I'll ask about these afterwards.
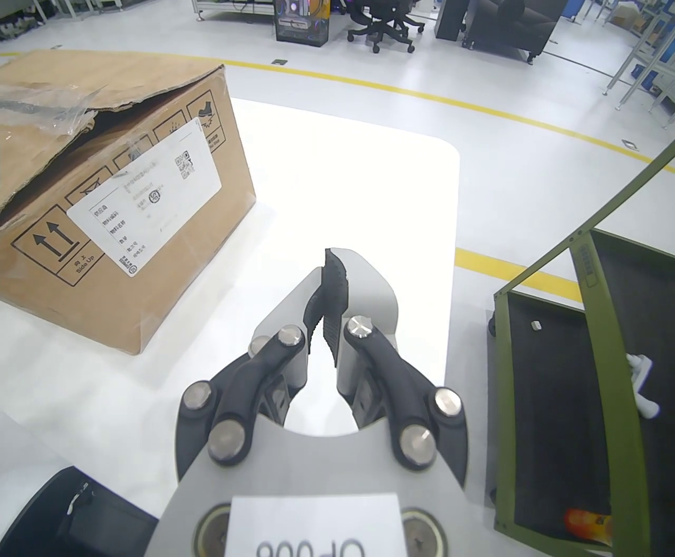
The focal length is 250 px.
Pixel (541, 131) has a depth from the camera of 1663 millimetres.
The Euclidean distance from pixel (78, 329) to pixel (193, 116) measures 193 millimetres.
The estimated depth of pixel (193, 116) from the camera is 211 millimetres.
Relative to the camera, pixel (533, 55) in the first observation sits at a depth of 2329 millimetres.
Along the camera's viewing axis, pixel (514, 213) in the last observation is 1214 millimetres out.
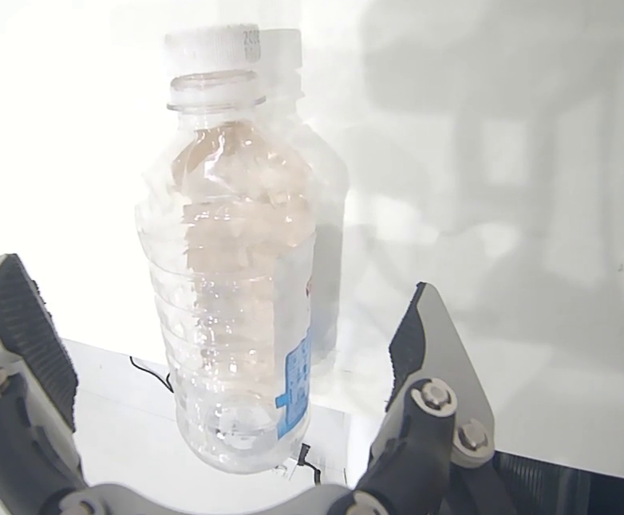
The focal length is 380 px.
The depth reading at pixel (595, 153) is 139 millimetres.
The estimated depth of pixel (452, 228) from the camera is 160 millimetres.
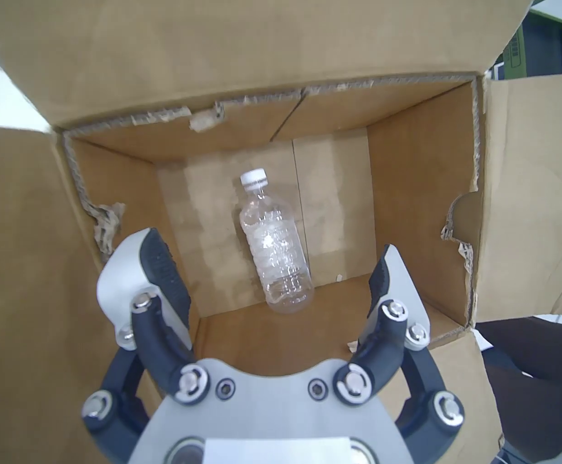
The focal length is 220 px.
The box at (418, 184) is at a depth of 247 millimetres.
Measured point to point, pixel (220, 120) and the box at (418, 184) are 221 millimetres apart.
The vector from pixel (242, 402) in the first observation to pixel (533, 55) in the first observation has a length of 3885 millimetres.
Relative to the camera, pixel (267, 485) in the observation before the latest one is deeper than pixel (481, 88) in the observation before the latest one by 1209 millimetres.
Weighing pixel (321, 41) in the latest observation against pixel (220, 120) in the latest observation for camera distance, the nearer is pixel (321, 41) in the latest observation.
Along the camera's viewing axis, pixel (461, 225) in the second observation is 159 millimetres out.
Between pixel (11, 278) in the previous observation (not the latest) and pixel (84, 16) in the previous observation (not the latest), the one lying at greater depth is pixel (84, 16) in the previous observation (not the latest).
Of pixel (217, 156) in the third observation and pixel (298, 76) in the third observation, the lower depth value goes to pixel (298, 76) in the third observation.
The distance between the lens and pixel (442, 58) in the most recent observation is 144 millimetres.
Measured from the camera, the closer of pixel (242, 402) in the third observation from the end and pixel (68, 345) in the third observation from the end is pixel (242, 402) in the third observation from the end.
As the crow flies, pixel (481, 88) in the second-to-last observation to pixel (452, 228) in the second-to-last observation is 50 millimetres.
